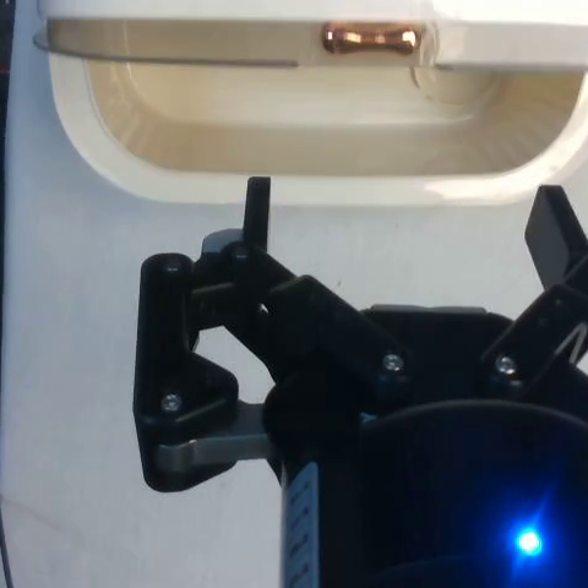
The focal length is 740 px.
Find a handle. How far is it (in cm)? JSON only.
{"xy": [369, 38], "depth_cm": 33.1}
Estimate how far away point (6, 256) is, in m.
0.655
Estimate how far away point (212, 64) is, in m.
0.338
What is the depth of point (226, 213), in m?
0.637
